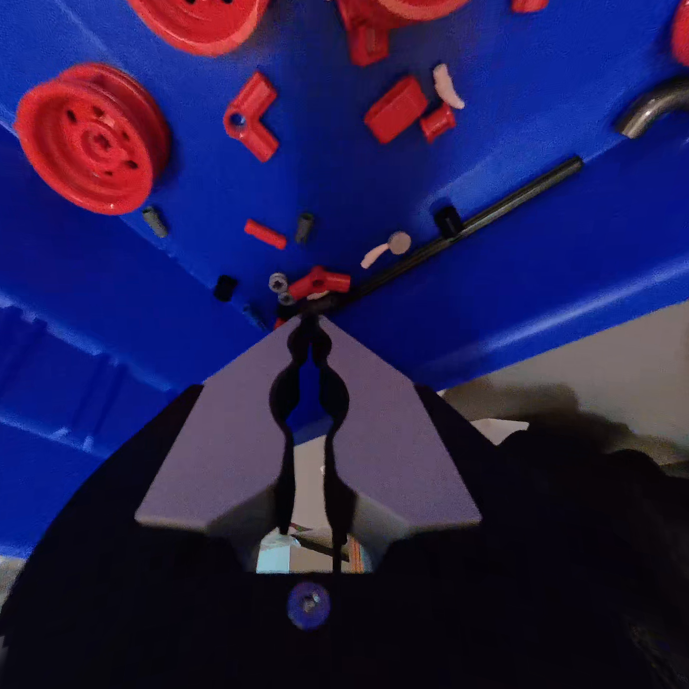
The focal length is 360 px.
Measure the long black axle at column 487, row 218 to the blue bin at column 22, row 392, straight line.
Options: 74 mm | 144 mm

144 mm

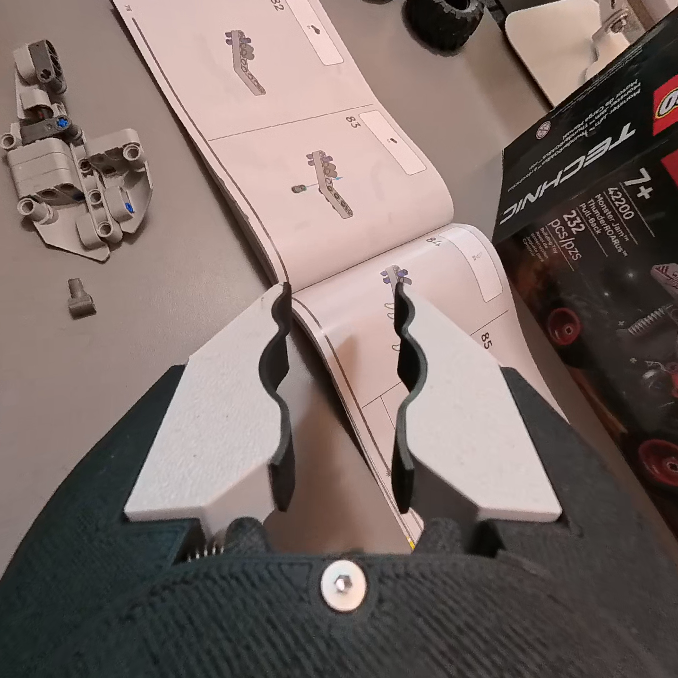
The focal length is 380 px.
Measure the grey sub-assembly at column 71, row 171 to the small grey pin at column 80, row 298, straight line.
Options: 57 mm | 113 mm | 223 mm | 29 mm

57 mm

